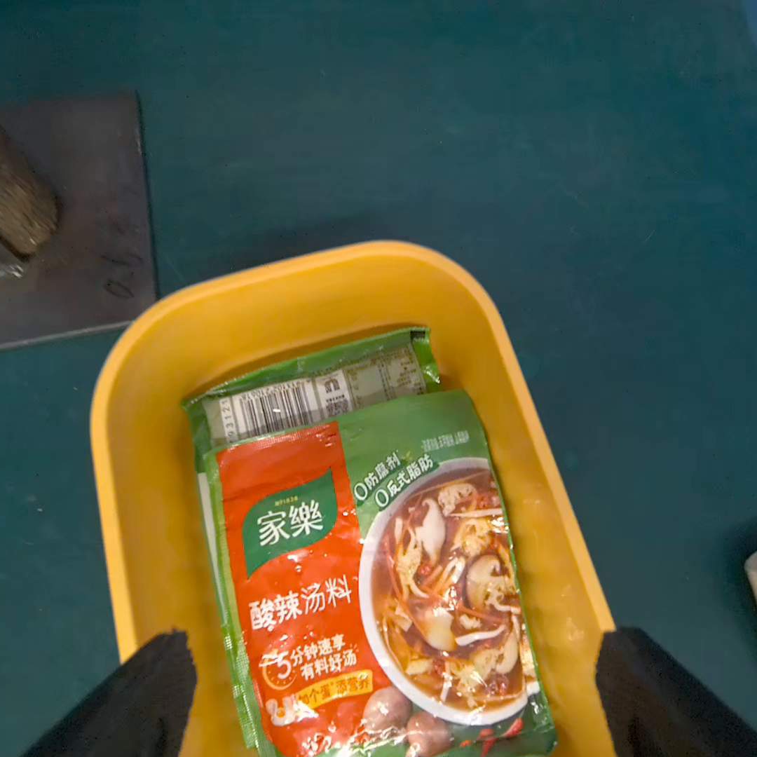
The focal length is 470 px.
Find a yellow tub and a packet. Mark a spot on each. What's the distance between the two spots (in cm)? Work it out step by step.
Yellow tub: pixel (235, 322), depth ≈ 20.6 cm
Packet: pixel (375, 629), depth ≈ 19.1 cm
Offset in the image plane ≈ 13.3 cm
Depth offset = 20.6 − 19.1 = 1.5 cm
Distance = √(offset in the image plane² + depth offset²) = √(13.3² + 1.5²) = 13.4 cm
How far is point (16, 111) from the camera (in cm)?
28.1
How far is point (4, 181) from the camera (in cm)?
22.1
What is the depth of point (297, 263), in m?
0.195
